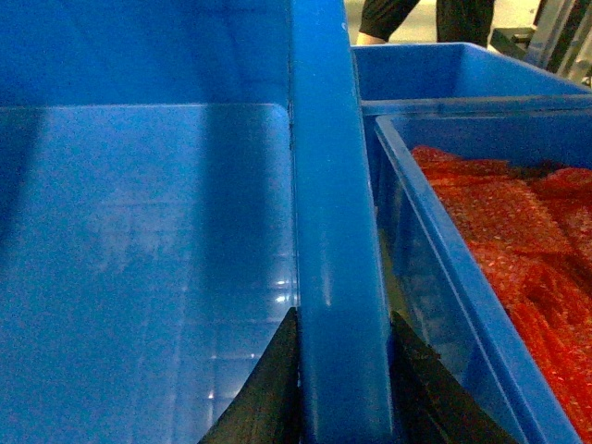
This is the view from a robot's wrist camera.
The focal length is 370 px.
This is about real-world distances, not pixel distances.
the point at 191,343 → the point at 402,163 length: 26.7 centimeters
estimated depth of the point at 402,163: 37.4 centimeters
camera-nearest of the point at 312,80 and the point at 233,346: The point at 312,80
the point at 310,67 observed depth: 9.4 centimeters
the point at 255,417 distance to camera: 6.3 centimeters
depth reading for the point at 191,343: 21.5 centimeters
